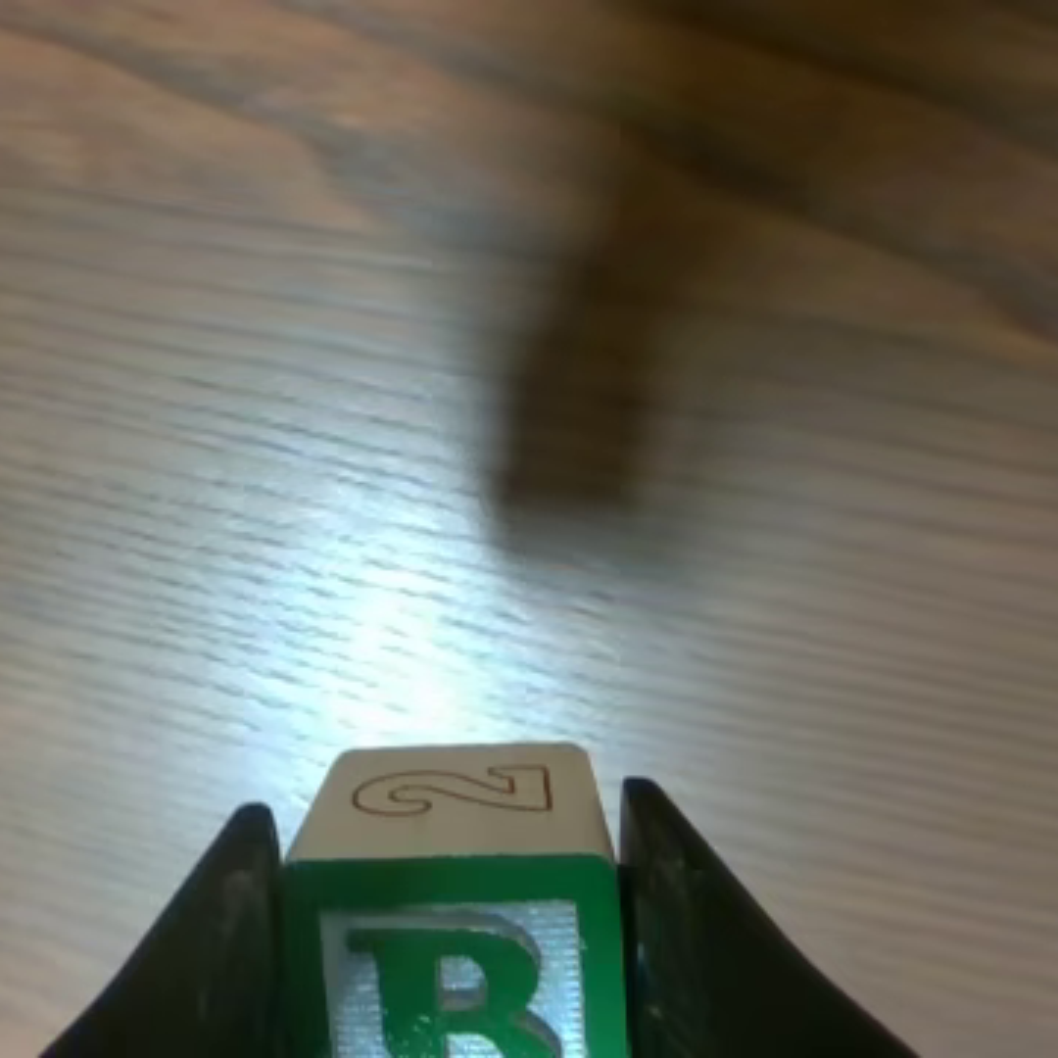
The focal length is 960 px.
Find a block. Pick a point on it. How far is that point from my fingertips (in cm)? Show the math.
Where the fingertips would meet: at (420, 875), depth ≈ 9.5 cm
Block: at (448, 877), depth ≈ 7.9 cm
Ahead = object depth - fingertip depth = 7.9 - 9.5 = -1.6 cm
Right of the fingertips ≈ 0.2 cm
Down from the fingertips ≈ -0.6 cm
Distance = √(ahead² + right² + down²) = √((-1.6)² + 0.2² + (-0.6)²) = 1.7 cm
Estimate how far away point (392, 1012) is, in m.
0.080
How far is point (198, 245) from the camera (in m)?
0.139
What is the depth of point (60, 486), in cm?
15.8
